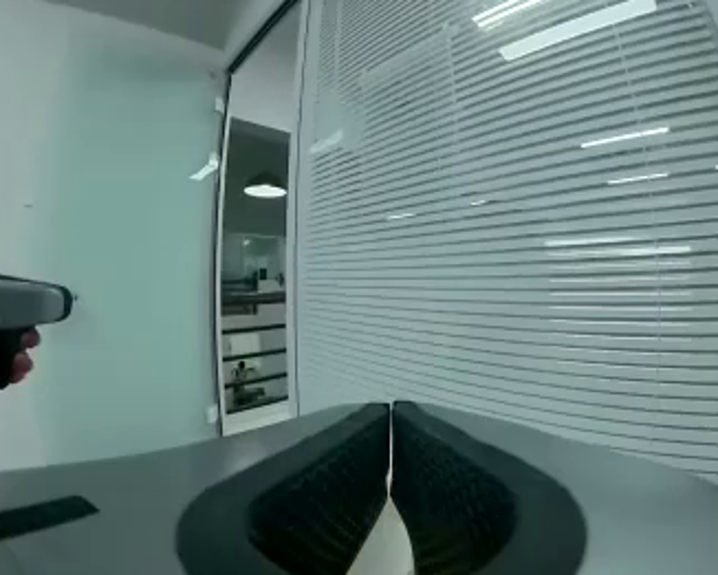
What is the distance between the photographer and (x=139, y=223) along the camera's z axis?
154.2 cm

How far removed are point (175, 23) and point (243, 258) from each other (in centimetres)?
157.6

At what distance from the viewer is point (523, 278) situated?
55.7 cm

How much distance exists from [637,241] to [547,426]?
356mm

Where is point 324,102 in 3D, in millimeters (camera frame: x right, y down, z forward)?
(-124, -603, 990)

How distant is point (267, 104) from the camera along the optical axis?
81.34 inches

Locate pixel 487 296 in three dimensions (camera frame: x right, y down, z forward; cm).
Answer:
(24.7, 2.1, 61.3)

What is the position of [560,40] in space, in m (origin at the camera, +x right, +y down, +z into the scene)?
(0.371, -0.454, 0.446)

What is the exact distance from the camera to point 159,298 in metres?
1.625

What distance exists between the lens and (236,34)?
5.202ft

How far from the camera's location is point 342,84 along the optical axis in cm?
92.5

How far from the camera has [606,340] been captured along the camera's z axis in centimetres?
45.1

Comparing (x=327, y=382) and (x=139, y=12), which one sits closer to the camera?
(x=327, y=382)

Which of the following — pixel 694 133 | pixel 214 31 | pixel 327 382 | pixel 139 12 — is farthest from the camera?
pixel 214 31

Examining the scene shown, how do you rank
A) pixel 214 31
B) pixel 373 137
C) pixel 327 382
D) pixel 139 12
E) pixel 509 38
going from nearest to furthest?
pixel 509 38 → pixel 373 137 → pixel 327 382 → pixel 139 12 → pixel 214 31

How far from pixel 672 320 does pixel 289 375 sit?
1.055m

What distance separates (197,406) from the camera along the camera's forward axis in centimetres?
176.3

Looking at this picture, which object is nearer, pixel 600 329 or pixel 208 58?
pixel 600 329

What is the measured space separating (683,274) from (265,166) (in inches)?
96.42

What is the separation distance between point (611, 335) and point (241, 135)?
2.391 m

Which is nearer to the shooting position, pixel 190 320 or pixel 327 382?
pixel 327 382

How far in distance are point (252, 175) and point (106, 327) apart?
135.4 centimetres

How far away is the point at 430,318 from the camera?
71.7cm
